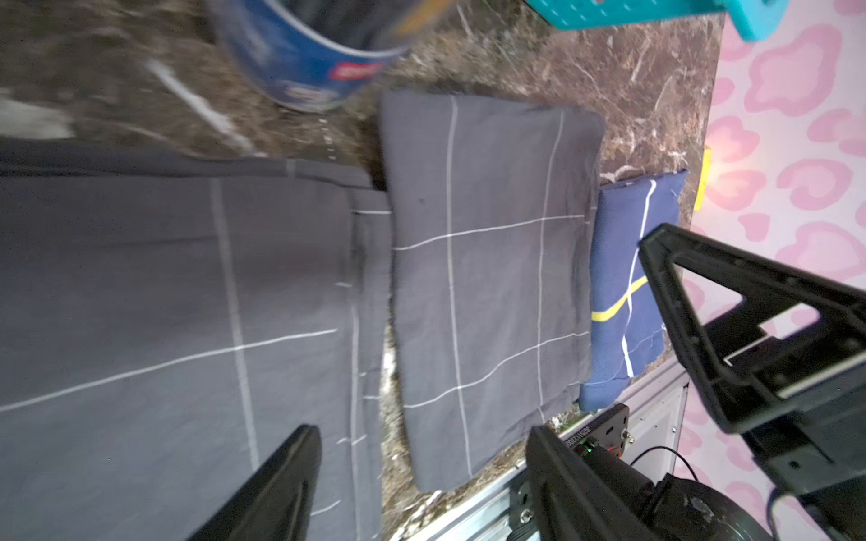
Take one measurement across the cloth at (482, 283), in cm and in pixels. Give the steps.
Real size ~ 25.0 cm
Edge pixels: (472, 475), (493, 99)
Size in the image = sqrt((493 - 472)**2 + (475 - 99)**2) = 377 px
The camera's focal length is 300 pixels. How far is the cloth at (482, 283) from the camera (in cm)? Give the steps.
Distance = focal length * real size / size in the image = 300 * 25.0 / 377 = 19.9 cm
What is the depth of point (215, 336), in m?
0.137
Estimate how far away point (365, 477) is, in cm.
17.8
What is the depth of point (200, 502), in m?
0.142
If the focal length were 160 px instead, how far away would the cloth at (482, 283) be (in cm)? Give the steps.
Distance = focal length * real size / size in the image = 160 * 25.0 / 377 = 10.6 cm
